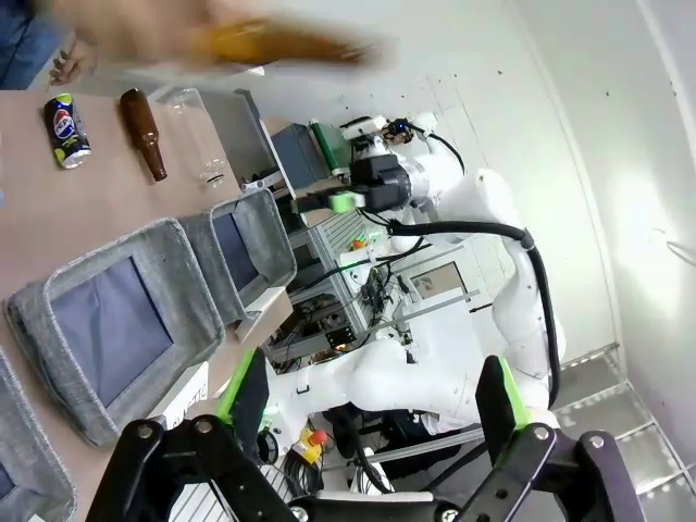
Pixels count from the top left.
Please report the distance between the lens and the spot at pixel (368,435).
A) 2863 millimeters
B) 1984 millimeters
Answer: A
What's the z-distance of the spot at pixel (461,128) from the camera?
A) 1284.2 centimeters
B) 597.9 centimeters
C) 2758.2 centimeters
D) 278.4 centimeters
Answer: D
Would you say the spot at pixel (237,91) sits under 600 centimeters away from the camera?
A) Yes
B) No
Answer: A
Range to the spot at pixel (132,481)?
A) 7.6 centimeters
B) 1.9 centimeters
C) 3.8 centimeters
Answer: A
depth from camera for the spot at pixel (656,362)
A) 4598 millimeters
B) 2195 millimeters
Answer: B
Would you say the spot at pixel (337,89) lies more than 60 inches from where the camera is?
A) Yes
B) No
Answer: A
